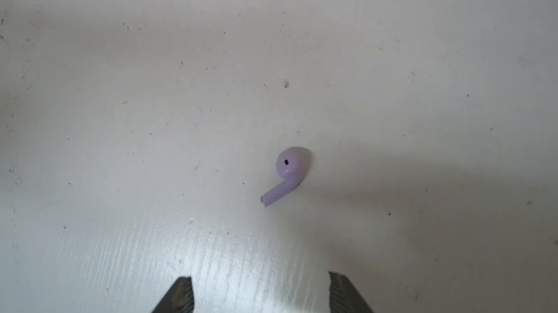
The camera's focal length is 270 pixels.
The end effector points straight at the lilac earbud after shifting 1.7 centimetres to the right and 1.0 centimetres up.
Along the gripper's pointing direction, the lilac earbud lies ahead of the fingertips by 6.5 centimetres.
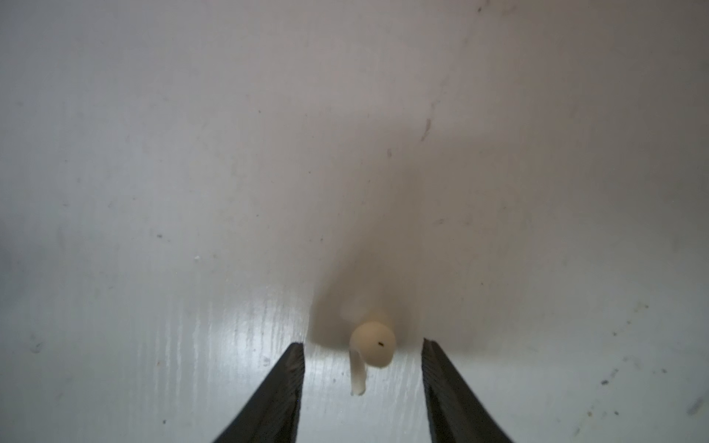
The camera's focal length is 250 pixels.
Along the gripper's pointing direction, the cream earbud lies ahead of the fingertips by 0.8 centimetres.
